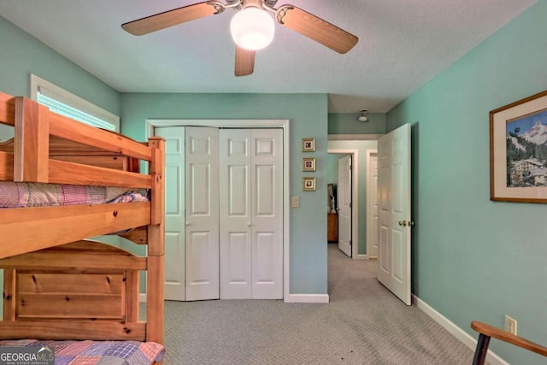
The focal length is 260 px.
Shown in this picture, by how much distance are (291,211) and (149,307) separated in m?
1.81

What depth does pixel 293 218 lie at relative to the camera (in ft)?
9.65

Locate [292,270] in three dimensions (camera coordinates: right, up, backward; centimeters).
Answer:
(22, -99, -293)

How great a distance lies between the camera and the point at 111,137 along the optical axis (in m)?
1.11

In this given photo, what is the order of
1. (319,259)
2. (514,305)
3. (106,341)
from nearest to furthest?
1. (106,341)
2. (514,305)
3. (319,259)

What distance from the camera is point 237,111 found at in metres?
2.95

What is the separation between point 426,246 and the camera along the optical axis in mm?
2676

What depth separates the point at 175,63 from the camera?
88.4 inches

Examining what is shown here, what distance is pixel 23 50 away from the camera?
5.91ft

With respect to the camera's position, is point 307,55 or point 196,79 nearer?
point 307,55

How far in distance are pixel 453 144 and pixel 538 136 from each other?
763 mm

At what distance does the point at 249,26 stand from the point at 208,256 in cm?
248

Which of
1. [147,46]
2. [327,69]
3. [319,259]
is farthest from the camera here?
[319,259]

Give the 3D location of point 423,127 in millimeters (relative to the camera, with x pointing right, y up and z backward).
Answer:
(1573, 573, -2732)

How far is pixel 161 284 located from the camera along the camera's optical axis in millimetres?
1416

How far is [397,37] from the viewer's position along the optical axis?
1832mm

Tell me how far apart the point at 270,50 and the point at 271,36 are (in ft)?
3.20

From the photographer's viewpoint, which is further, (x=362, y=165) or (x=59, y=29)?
(x=362, y=165)

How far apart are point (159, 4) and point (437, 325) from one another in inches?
130

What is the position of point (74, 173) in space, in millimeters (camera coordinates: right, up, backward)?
(-687, 30, -901)

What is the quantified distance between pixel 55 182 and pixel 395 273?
3256mm

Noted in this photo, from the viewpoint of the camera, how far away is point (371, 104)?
3285 mm

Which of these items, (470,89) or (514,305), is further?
(470,89)
